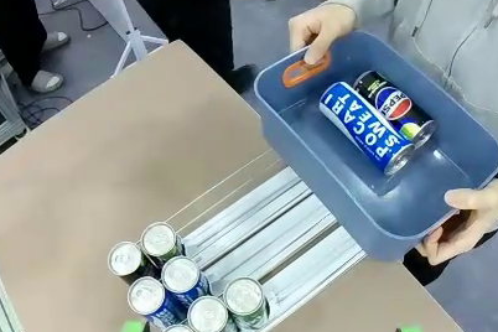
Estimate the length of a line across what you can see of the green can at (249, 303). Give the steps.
Physical span ≈ 4.8 cm
Endpoints: (231, 312), (264, 296)
Span in the image = √((264 − 231)² + (312 − 296)²) = 37 px
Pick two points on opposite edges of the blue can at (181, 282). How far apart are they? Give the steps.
Physical span ≈ 5.0 cm
Endpoints: (170, 291), (199, 269)
Span in the image = √((199 − 170)² + (291 − 269)²) = 36 px
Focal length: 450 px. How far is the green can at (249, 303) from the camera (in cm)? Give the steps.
Depth = focal length × physical span / span in the image = 450 × 4.8 / 37 = 58.4 cm
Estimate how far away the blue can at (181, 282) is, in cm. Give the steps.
Depth = focal length × physical span / span in the image = 450 × 5.0 / 36 = 62.5 cm
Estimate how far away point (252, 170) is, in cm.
80.9
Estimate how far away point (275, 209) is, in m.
0.76
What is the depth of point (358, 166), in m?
0.57
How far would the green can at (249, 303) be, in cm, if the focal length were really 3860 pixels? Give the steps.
Depth = focal length × physical span / span in the image = 3860 × 4.8 / 37 = 500.8 cm
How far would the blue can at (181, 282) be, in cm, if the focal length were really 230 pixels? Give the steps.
Depth = focal length × physical span / span in the image = 230 × 5.0 / 36 = 31.9 cm
